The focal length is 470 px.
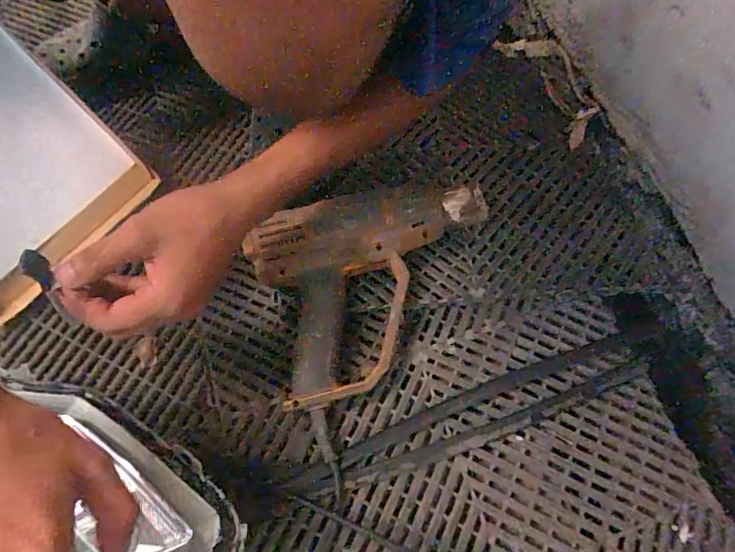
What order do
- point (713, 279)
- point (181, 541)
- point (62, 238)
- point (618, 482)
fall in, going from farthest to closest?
point (62, 238) > point (713, 279) > point (618, 482) > point (181, 541)

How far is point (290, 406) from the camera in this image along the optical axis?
41.7 cm

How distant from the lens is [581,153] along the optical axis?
56.0 centimetres

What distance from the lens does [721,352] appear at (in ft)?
1.57

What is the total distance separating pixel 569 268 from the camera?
0.49 meters

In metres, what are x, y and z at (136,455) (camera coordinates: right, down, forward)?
(-0.167, 0.130, 0.339)

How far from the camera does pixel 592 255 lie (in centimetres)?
49.4

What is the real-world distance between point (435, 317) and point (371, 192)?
5.50 inches

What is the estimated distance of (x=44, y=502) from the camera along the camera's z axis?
226 mm

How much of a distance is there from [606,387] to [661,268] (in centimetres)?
17.5

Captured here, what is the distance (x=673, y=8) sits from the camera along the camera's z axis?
454mm

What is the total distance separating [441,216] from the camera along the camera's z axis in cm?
45.0

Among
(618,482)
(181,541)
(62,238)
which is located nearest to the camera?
(181,541)

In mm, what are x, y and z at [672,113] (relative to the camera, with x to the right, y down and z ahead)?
(292, -156, 461)

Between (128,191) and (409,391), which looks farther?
(128,191)

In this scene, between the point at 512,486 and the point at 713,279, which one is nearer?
the point at 512,486

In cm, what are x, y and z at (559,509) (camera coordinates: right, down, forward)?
(16.1, 19.6, 40.3)

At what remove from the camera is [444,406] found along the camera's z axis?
444 millimetres

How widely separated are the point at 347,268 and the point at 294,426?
0.509 feet

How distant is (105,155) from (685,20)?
0.60m

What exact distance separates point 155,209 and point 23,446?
0.506ft

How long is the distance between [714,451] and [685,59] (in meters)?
0.40

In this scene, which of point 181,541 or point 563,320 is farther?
point 563,320
